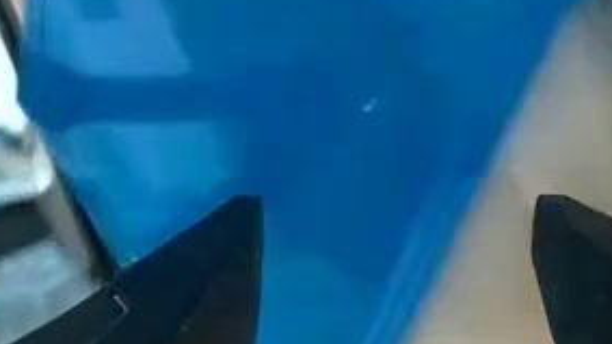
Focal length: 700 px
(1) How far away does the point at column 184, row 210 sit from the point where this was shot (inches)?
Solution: Roughly 7.1 inches.
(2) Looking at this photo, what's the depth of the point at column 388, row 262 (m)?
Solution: Roughly 0.140 metres.
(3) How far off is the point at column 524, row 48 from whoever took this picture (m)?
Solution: Roughly 0.110 metres.
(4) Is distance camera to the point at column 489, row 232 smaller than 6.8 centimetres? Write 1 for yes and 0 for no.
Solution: 0
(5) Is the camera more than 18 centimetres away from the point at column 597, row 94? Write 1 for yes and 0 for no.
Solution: 0
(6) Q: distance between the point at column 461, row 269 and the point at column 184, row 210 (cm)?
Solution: Roughly 7.7 centimetres.
